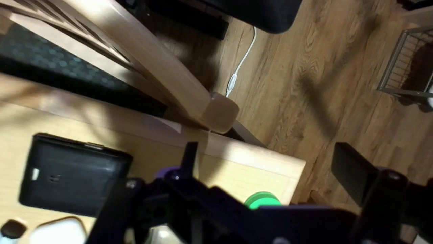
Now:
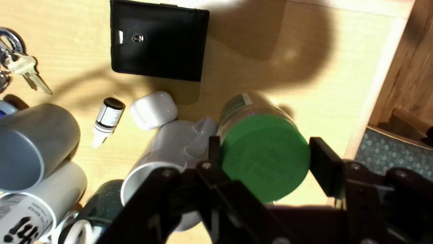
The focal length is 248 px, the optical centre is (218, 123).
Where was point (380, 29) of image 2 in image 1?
[278, 184]
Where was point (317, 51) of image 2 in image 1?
hidden
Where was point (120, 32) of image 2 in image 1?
[36, 169]
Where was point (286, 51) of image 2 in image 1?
hidden
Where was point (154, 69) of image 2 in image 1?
[66, 206]
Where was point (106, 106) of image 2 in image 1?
[3, 235]
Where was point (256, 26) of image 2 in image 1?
hidden
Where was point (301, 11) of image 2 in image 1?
[216, 163]
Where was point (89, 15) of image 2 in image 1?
[5, 142]
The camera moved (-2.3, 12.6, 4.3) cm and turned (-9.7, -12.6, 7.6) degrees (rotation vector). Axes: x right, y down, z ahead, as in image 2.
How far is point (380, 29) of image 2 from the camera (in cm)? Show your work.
In image 1: (278, 184)
Lens distortion: small
With the camera's turn undone = (278, 184) rotated by (9.7, 12.6, -7.6) degrees = (343, 131)
Shift in y = 131 - 29 = 102 px
Pixels from centre = 131 - 123 = 8 px
Depth = (focal length · move down - pixels from centre · move ahead) / shift = (248 · 12.6 - 8 · 4.3) / 102 = (3124.8 - 34.4) / 102 = 3090.4 / 102 = 30.3 cm
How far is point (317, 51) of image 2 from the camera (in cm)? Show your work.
In image 1: hidden, so can't triangulate
Depth ≈ 31.2 cm
